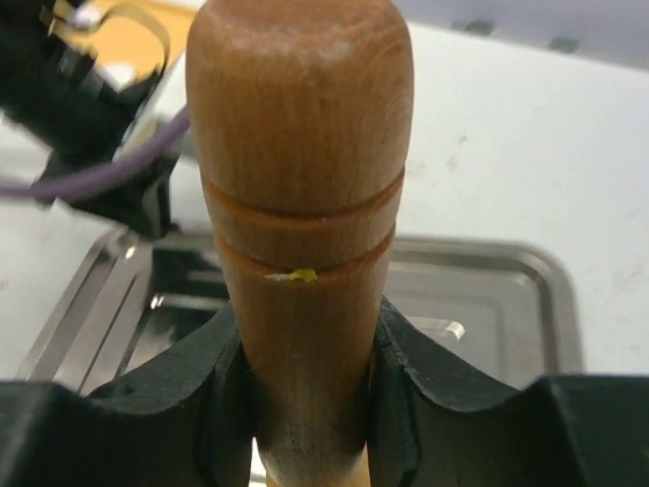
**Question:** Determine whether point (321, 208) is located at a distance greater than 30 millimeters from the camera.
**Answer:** Yes.

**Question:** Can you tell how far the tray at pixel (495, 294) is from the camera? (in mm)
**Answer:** 334 millimeters.

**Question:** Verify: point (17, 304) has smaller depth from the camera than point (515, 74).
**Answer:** Yes.

